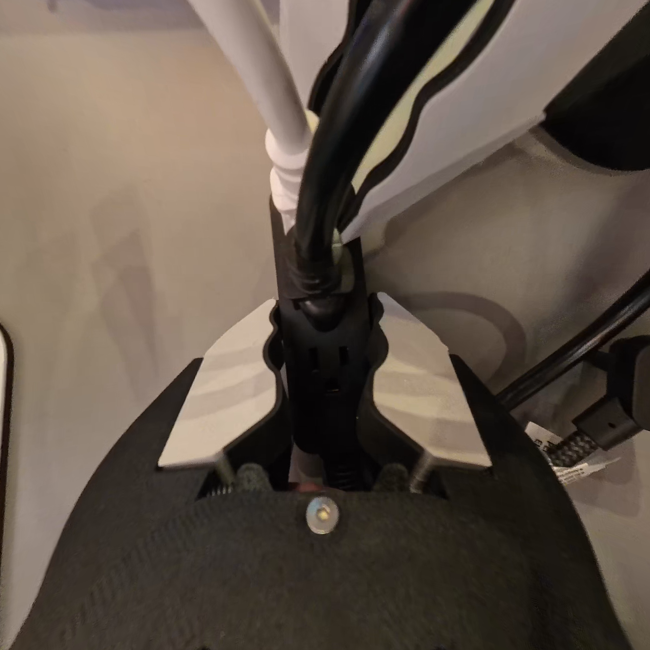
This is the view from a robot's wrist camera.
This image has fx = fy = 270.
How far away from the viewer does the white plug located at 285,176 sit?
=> Depth: 7.3cm.
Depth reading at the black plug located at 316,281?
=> 8.7cm or so.
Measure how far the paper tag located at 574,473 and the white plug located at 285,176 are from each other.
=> About 15.7cm apart.
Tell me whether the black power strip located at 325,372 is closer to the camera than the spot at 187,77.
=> Yes
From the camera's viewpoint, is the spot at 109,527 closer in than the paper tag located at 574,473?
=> Yes
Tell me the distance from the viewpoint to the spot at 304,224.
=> Close to 6.2cm.
